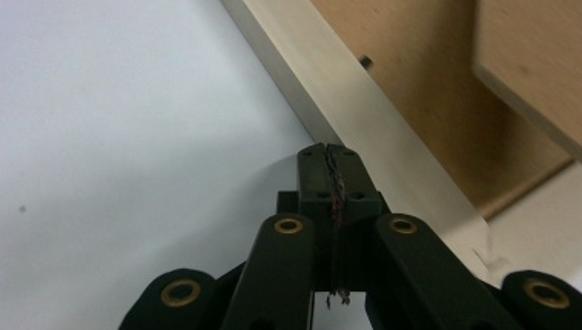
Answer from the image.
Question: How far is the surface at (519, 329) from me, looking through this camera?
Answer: The surface at (519, 329) sits about 4.7 cm away.

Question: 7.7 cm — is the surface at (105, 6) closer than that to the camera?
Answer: No

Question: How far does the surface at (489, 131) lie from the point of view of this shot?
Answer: About 12.5 cm from the camera.

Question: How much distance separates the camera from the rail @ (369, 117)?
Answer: Estimated at 11.0 cm.

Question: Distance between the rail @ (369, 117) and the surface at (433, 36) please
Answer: Approximately 6.4 cm.

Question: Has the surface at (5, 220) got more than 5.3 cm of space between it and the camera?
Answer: Yes

